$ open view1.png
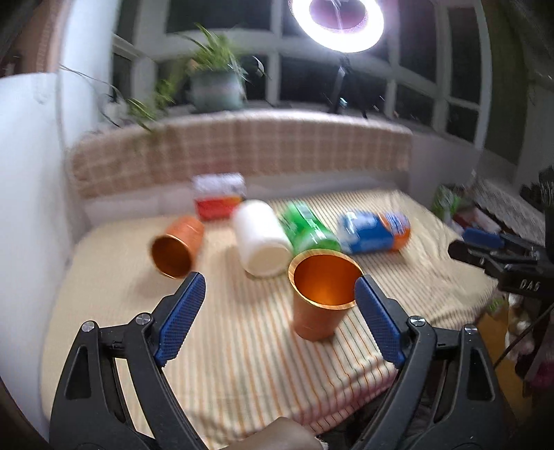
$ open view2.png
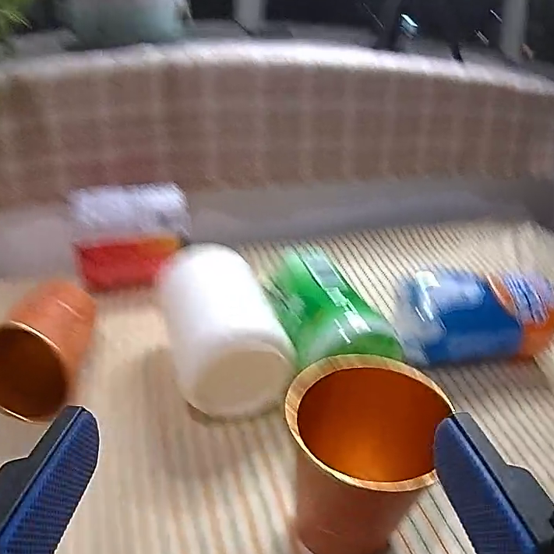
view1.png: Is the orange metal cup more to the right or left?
Left.

